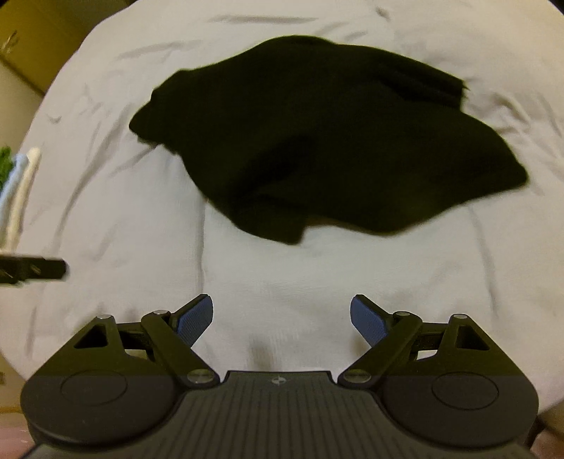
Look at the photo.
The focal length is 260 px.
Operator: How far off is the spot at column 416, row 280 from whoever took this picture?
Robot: 214 millimetres
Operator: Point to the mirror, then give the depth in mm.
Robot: not in frame
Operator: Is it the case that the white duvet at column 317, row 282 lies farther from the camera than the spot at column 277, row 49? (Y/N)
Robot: N
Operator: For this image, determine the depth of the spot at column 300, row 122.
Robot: 228 millimetres
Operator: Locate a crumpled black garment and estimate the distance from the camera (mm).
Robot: column 317, row 152, 228 millimetres
